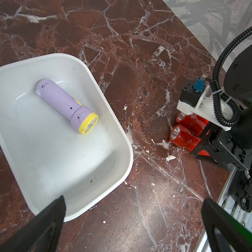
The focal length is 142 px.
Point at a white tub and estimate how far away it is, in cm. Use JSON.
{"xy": [42, 152], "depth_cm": 25.9}
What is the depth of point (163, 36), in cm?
47.0
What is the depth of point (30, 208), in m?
0.18
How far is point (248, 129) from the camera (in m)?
0.20
